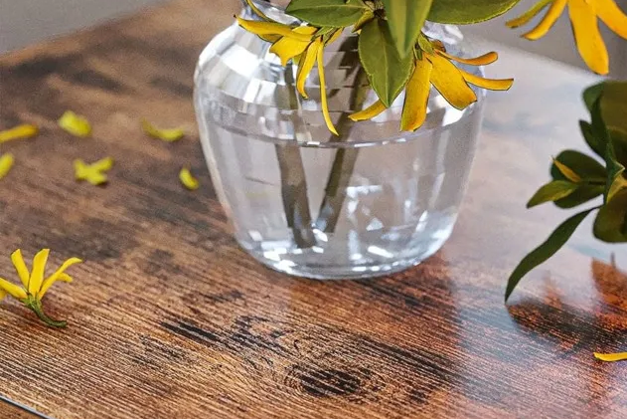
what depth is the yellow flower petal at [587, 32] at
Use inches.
39.1
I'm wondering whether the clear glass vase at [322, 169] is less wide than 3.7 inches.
No
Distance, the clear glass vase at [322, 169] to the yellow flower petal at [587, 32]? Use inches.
6.3
